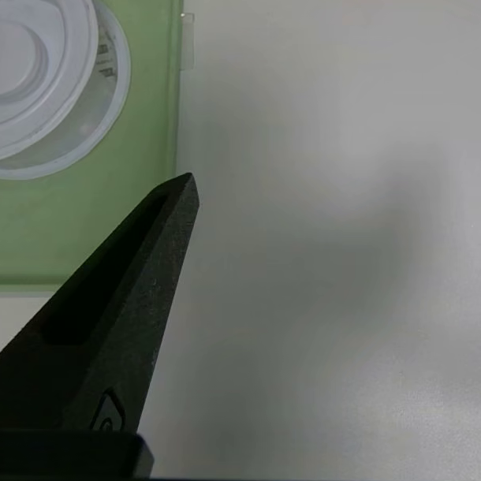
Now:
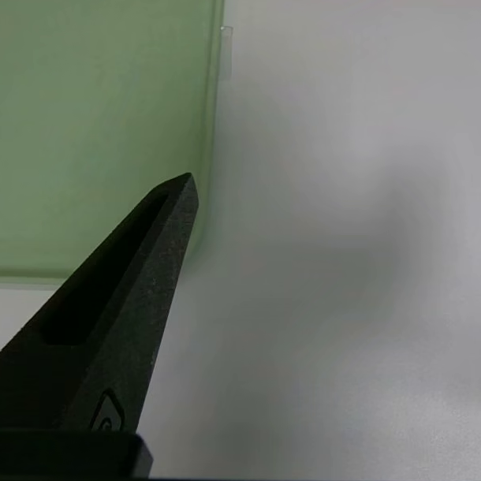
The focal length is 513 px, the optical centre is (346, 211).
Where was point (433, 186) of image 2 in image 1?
[407, 172]
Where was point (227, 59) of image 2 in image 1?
[189, 48]
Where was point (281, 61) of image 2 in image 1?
[246, 48]
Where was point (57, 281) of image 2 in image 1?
[21, 286]
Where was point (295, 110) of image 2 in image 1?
[262, 98]
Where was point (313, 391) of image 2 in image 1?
[291, 388]
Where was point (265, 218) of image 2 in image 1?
[235, 212]
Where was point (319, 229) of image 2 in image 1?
[291, 221]
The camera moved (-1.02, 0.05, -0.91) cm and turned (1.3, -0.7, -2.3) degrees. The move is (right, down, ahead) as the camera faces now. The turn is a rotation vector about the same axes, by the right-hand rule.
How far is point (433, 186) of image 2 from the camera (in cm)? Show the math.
In image 1: (407, 172)
Lens distortion: small
Corrected for the turn = (407, 172) rotated by (-1.3, 0.7, 2.3) degrees = (415, 186)
Disparity in x = 415 − 433 = -18 px
Pixels from centre = 415 − 346 = 69 px
Depth = (focal length × move right − pixels from centre × move ahead) ÷ disparity = (513 × (-1.02) − 69 × (-0.91)) ÷ (-18) = (-523.26 − (-62.79)) ÷ (-18) = -460.47 ÷ (-18) = 25.6 cm
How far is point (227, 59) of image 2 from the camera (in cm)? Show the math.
In image 1: (189, 48)
Lens distortion: small
Corrected for the turn = (189, 48) rotated by (-1.3, 0.7, 2.3) degrees = (203, 55)
Disparity in x = 203 − 227 = -24 px
Pixels from centre = 203 − 346 = -143 px
Depth = (focal length × move right − pixels from centre × move ahead) ÷ disparity = (513 × (-1.02) − (-143) × (-0.91)) ÷ (-24) = (-523.26 − 130.13) ÷ (-24) = -653.39 ÷ (-24) = 27.2 cm
